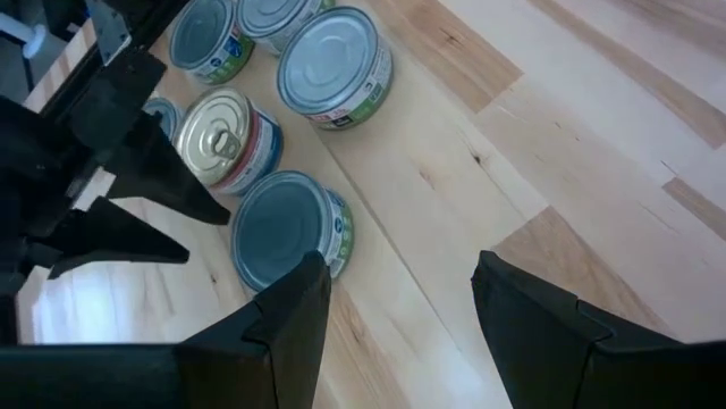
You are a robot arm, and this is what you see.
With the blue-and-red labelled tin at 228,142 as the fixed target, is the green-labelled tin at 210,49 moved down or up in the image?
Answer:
down
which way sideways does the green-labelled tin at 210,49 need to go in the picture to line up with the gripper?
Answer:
right
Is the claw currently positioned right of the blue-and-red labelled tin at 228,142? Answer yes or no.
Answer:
yes
